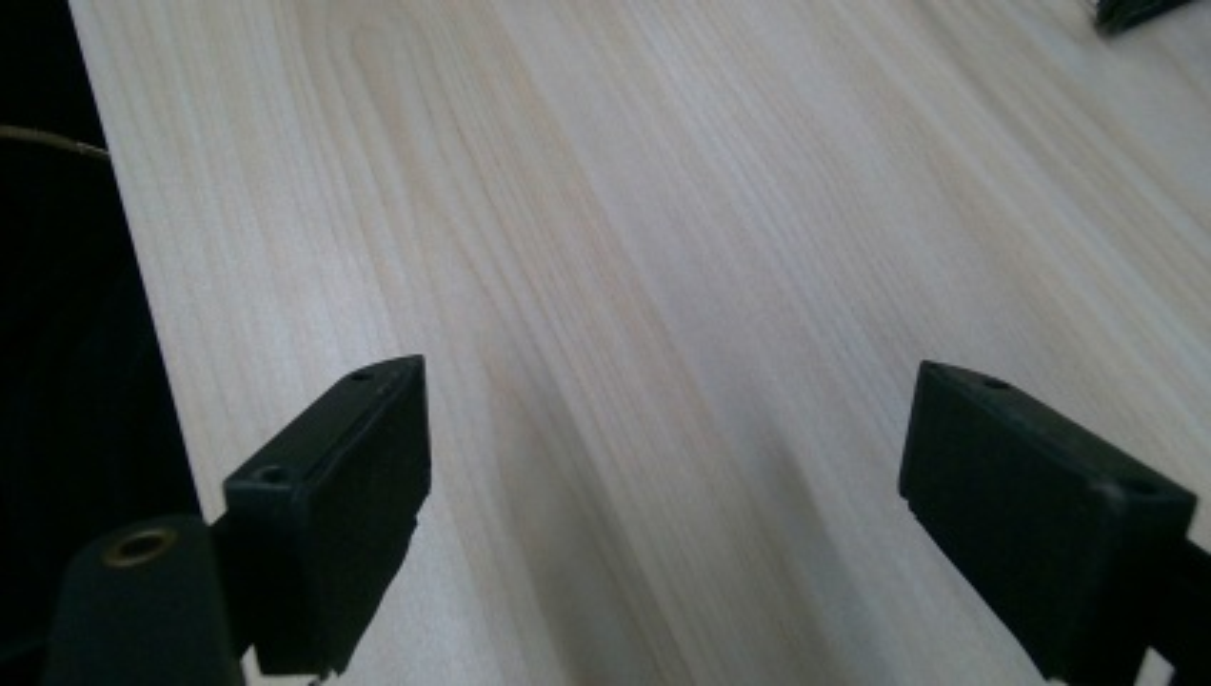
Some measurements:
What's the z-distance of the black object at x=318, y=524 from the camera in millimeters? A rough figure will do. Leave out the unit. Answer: 76
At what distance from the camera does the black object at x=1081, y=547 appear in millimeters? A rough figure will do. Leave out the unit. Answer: 77
